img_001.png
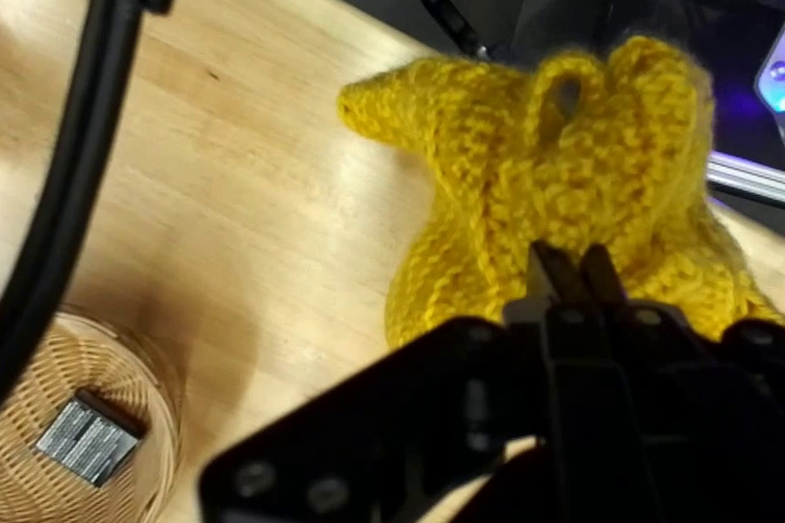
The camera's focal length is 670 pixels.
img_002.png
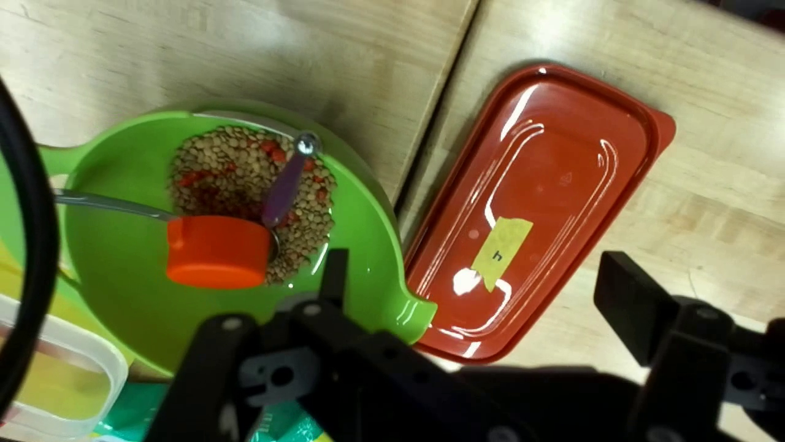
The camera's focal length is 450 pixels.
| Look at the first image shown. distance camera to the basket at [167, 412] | 34.4 centimetres |
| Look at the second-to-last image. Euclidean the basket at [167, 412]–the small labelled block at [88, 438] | 7.8 centimetres |
